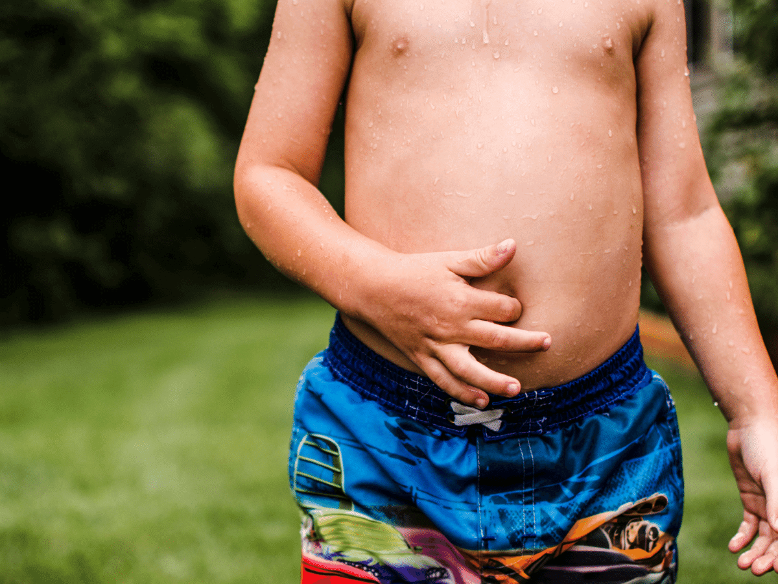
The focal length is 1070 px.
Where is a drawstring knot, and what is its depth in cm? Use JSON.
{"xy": [477, 416], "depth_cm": 70.4}
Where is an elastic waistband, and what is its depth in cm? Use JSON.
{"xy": [516, 409], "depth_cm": 71.2}
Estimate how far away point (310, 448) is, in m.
0.75
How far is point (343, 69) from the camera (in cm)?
76.4
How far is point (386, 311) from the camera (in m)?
0.68
